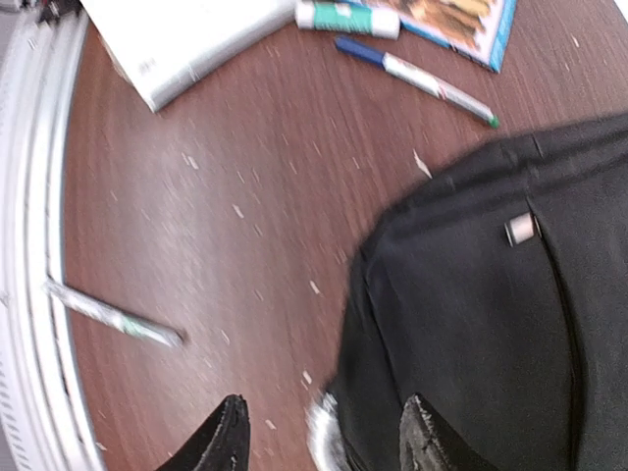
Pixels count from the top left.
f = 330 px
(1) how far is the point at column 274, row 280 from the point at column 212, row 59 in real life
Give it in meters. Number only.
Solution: 0.17
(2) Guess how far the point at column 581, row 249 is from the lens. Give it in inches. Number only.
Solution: 7
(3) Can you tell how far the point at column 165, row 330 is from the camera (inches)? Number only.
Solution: 8
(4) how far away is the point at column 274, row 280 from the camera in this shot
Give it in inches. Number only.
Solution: 9
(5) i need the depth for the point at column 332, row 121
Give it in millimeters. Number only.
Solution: 231
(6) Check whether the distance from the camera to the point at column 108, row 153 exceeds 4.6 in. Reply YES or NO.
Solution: YES
